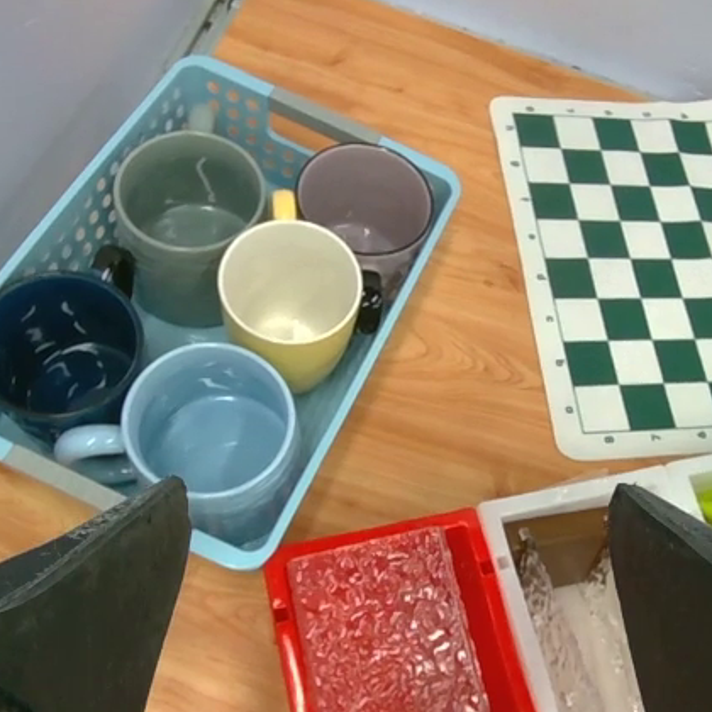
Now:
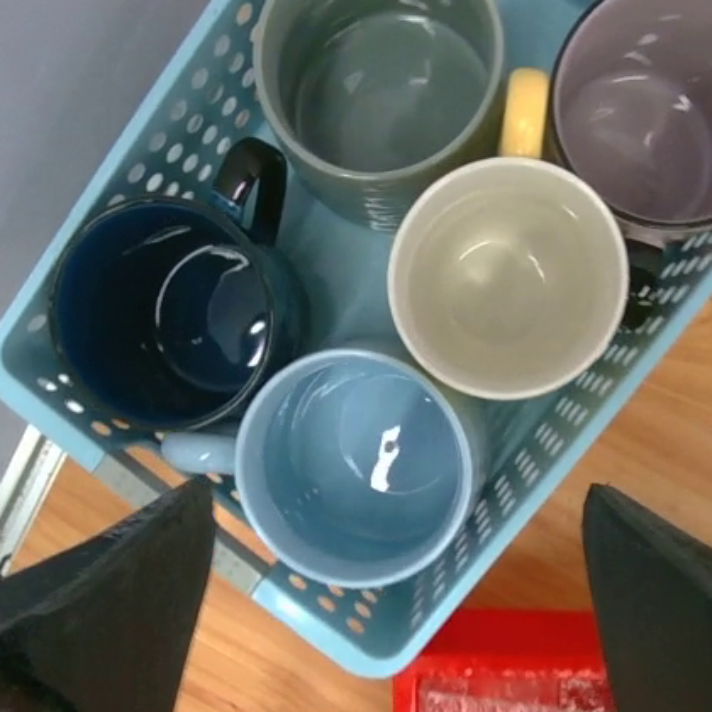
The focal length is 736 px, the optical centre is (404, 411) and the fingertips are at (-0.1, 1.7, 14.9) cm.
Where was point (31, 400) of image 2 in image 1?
out of view
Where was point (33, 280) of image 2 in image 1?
out of view
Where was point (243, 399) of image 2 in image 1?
[122, 387]
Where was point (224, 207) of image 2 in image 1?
[99, 277]
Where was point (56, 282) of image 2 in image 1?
out of view
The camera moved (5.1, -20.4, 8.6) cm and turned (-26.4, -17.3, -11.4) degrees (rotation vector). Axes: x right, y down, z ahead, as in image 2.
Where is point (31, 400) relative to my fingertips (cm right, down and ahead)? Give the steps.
In image 1: out of view, so can't triangulate
Depth ~ 28.9 cm
Right of the camera ~ -14.8 cm
Down from the camera ~ -0.4 cm
Offset = (right, down, depth) - fingertips = (-14.8, -0.4, 28.9) - (-0.1, 1.7, 14.9) = (-14.7, -2.1, 14.0) cm
Would the fingertips close on that exact spot? no
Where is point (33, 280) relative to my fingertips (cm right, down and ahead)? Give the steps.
In image 1: out of view, so can't triangulate
Depth ~ 28.3 cm
Right of the camera = (x - centre x) * depth / focal length = (33 - 404) * 28.3 / 736 = -14.3 cm
Down from the camera = (y - centre y) * depth / focal length = (280 - 411) * 28.3 / 736 = -5.0 cm
Offset = (right, down, depth) - fingertips = (-14.3, -5.0, 28.3) - (-0.1, 1.7, 14.9) = (-14.2, -6.7, 13.4) cm
Would the fingertips close on that exact spot? no
